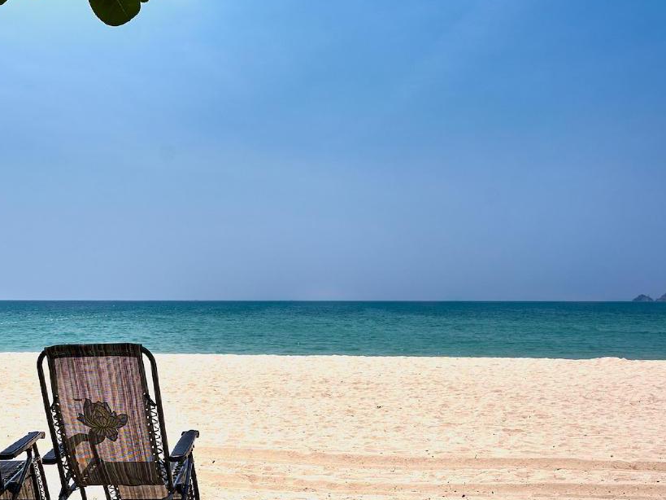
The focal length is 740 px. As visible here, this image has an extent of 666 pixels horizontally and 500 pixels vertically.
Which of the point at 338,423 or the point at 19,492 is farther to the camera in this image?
the point at 338,423

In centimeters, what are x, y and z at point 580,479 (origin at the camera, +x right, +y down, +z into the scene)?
(173, 164, 550)

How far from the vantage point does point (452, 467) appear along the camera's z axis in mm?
5733

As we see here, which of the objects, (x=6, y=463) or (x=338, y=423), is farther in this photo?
(x=338, y=423)

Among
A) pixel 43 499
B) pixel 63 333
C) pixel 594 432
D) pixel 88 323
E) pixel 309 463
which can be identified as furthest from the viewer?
pixel 88 323

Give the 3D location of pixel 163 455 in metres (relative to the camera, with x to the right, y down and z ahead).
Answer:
(-0.81, 0.97, 3.37)

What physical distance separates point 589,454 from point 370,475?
2.02 m

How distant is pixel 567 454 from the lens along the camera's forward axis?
20.7 feet

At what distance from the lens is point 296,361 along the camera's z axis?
15.0 meters

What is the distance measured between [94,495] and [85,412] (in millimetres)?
1804

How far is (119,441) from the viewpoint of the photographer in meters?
3.33

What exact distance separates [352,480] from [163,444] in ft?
7.64

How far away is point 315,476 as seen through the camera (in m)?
5.35

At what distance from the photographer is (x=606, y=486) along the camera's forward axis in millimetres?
5319

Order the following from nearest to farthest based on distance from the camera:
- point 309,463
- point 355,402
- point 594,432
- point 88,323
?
point 309,463
point 594,432
point 355,402
point 88,323

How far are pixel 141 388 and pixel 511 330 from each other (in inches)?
1694

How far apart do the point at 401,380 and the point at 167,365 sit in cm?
522

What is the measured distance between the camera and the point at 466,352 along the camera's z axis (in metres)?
28.9

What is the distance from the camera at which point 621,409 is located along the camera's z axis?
29.2 ft

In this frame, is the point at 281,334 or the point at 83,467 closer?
the point at 83,467

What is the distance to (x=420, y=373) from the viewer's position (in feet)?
41.0

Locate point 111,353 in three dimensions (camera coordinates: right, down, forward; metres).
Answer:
(-1.01, 0.47, 3.21)

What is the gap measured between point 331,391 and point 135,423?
6.81m
